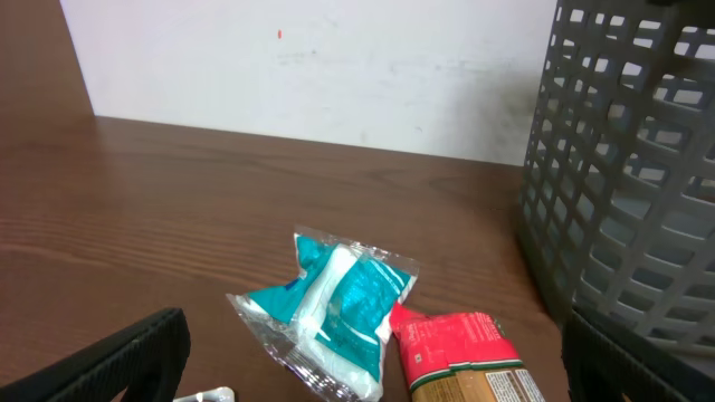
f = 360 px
1. Looking at the picture, is the blue-and-white pack to the right or to the left of the fingertips?
(1) left
(2) right
1
2. State which side of the image the dark grey lattice basket seen at (x=617, y=197) should be moved toward to align with the gripper.
(1) left
(2) right
1
3. Picture-wise, does getting the dark grey lattice basket seen at (x=617, y=197) to the blue-and-white pack require moving it down or up?
(1) up
(2) down
2
